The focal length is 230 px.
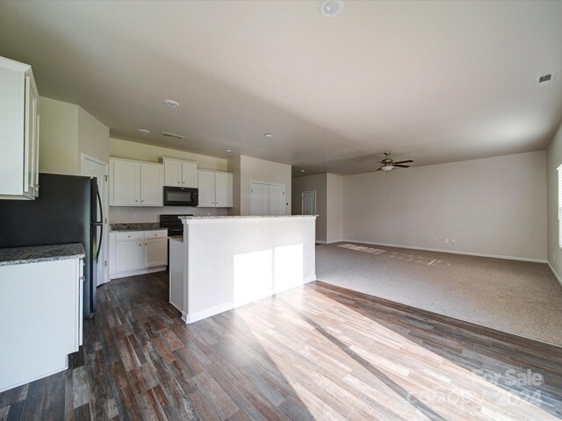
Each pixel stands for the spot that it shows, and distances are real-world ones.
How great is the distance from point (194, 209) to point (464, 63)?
5577mm

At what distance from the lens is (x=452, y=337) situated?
2.39 meters

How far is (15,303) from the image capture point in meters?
1.72

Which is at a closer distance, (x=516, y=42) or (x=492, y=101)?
(x=516, y=42)

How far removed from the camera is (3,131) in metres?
1.73

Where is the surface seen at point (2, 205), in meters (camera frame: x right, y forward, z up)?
(-2.66, 2.21, 0.05)

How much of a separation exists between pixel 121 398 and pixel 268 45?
9.71ft

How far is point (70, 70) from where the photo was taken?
2.45 m

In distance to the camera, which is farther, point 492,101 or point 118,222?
point 118,222

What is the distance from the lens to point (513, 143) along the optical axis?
508 centimetres

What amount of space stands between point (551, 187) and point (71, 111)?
8.99 metres

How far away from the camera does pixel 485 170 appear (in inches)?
257

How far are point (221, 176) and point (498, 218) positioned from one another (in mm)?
7588

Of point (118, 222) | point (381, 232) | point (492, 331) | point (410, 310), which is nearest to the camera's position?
point (492, 331)

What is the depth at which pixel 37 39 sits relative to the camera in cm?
201

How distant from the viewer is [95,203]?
2.78 m

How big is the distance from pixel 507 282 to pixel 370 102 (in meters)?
4.14

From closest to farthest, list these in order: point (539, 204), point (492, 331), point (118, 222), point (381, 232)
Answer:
point (492, 331)
point (118, 222)
point (539, 204)
point (381, 232)

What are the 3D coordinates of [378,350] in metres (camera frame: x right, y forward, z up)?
(0.91, 2.16, -1.30)

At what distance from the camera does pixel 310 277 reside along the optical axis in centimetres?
425

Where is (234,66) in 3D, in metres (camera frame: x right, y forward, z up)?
(-0.47, 2.35, 1.46)

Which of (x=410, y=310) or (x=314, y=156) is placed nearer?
(x=410, y=310)

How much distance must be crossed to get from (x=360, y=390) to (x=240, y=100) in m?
3.30
